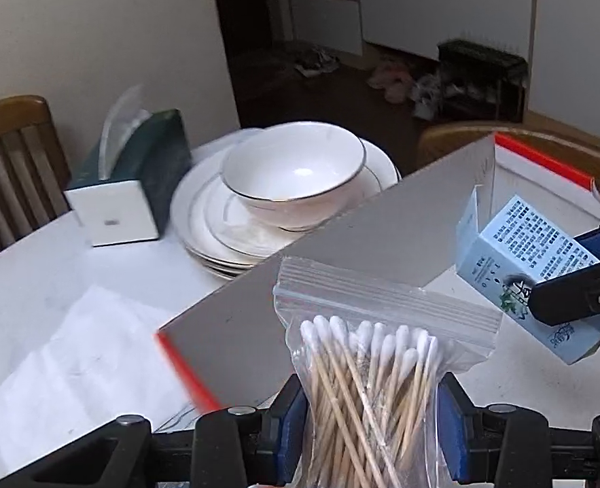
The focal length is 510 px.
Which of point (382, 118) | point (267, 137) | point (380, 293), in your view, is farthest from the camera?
point (382, 118)

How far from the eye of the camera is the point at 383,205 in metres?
0.325

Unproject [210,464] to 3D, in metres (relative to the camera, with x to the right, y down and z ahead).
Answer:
(-0.016, 0.037, 0.081)

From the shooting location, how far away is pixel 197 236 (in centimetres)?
42.5

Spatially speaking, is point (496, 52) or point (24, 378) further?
point (496, 52)

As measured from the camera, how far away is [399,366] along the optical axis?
0.146 meters

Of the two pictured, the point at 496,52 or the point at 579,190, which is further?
the point at 496,52

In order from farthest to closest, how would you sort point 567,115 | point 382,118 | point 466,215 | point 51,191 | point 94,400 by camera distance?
point 382,118 > point 567,115 > point 51,191 > point 94,400 > point 466,215

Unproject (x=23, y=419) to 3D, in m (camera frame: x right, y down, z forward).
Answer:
(-0.228, 0.136, 0.351)

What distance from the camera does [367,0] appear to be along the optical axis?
2373 mm

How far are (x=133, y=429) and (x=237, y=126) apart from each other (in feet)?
4.600

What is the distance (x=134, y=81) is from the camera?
118.6cm

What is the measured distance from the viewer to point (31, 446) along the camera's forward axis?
1.090 ft

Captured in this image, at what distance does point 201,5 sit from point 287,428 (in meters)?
1.290

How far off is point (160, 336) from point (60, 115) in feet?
3.437

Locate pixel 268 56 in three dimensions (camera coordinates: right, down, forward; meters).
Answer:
(-0.215, -1.152, 2.995)

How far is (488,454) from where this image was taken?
0.094 metres

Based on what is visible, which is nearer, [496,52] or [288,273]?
[288,273]

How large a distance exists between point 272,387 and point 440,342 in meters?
0.202

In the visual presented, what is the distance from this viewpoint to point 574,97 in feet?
5.628

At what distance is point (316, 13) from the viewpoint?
2.752 m

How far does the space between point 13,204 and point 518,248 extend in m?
1.172

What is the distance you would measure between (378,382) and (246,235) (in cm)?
29.8
